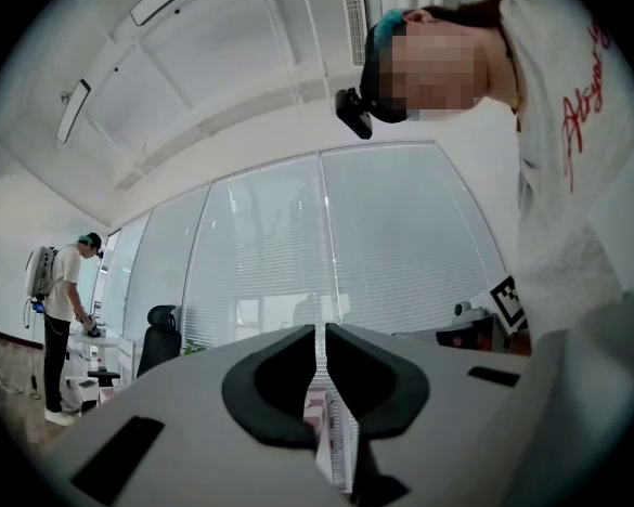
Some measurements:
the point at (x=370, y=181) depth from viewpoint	1080 mm
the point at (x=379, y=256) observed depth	889 mm
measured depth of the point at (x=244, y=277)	1007 mm
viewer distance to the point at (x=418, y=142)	1148 mm
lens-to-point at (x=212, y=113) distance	1502 mm
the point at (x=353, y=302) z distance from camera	828 mm
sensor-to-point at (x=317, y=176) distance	1185 mm
